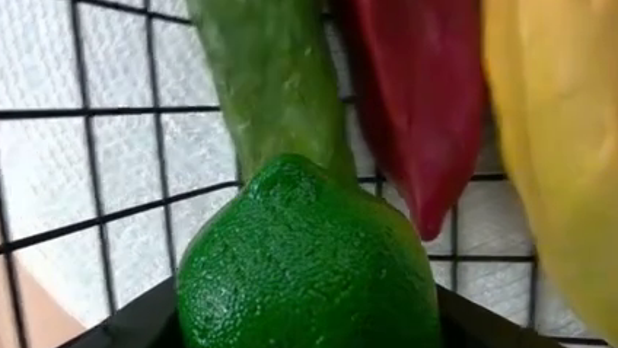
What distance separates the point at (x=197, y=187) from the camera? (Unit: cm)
approximately 18.2 centimetres
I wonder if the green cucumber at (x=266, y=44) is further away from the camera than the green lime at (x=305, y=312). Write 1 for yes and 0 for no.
1
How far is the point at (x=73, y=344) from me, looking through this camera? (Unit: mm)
approximately 62 millimetres
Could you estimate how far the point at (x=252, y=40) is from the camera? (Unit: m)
approximately 0.143 metres
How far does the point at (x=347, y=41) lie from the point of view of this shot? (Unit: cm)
approximately 15.4 centimetres
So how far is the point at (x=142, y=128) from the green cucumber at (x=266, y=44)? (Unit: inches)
approximately 2.7 inches
